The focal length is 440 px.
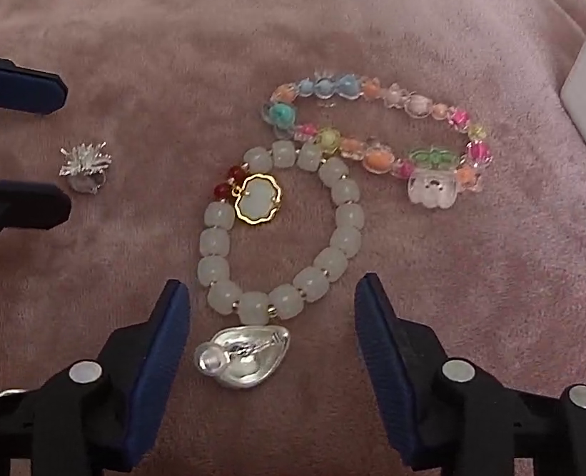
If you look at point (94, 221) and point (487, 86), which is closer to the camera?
point (94, 221)

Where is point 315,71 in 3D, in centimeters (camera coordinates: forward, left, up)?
(17.9, -1.0, 7.2)

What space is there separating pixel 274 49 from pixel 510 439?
6.89 inches

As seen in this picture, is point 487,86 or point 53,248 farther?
point 487,86

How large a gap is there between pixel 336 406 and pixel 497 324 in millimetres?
58

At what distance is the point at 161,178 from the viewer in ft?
0.499

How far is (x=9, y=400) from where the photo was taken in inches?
2.85

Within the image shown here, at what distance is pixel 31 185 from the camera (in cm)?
11.0

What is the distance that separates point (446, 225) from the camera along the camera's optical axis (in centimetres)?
15.0

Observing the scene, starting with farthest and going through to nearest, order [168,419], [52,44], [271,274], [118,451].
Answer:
[52,44]
[271,274]
[168,419]
[118,451]

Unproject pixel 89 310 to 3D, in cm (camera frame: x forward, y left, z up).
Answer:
(12.7, 6.3, -2.5)

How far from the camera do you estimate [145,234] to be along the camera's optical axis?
5.58 inches

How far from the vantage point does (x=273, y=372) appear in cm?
12.3

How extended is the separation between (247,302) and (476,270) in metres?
0.077

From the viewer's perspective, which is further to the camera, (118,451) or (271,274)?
(271,274)

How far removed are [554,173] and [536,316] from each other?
0.072 meters

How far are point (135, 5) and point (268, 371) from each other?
0.187 metres

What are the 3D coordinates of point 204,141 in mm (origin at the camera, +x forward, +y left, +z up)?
(160, 33, 36)

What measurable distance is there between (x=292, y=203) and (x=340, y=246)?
23 millimetres

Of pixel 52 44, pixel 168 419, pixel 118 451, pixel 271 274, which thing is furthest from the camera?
pixel 52 44

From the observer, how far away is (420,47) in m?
0.193

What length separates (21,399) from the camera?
74 millimetres

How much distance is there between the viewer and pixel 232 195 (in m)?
0.152
